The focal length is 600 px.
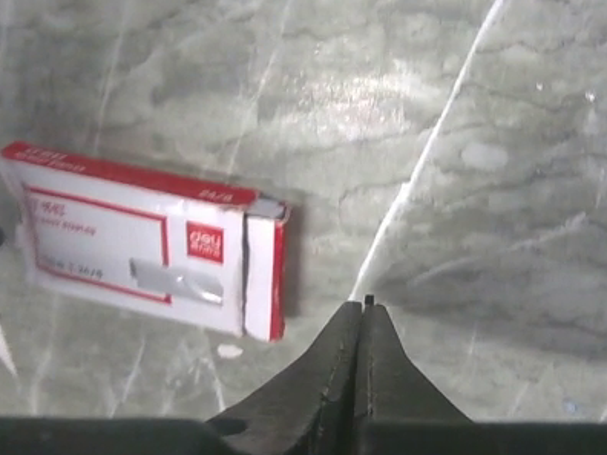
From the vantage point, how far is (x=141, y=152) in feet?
0.53

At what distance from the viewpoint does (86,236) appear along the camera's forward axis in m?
0.17

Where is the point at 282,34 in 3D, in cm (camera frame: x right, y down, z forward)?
(-0.4, -4.2, 13.4)

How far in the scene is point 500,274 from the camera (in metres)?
0.14

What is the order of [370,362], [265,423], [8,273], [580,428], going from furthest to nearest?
[8,273]
[370,362]
[265,423]
[580,428]

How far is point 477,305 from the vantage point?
0.15 m

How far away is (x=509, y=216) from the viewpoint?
0.14 metres

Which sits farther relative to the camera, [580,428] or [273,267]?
[273,267]

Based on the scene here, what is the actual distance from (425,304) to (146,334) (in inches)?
3.53

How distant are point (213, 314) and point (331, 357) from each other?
0.07m

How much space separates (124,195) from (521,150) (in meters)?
0.10

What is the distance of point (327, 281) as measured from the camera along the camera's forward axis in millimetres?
161

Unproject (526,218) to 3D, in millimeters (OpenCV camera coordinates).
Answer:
(51, -2, 134)

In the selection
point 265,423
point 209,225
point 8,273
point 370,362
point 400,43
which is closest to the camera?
point 265,423

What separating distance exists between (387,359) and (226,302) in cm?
7.0

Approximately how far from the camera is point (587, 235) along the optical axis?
0.428 ft

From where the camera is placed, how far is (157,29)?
14.4 centimetres

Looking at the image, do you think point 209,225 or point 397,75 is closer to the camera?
point 397,75

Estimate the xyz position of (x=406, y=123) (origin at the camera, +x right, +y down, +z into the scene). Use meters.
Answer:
(0.023, -0.023, 0.133)

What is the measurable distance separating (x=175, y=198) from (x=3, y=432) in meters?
0.12

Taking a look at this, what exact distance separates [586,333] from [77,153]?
140mm

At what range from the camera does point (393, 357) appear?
0.340ft

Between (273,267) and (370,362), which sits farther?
(273,267)
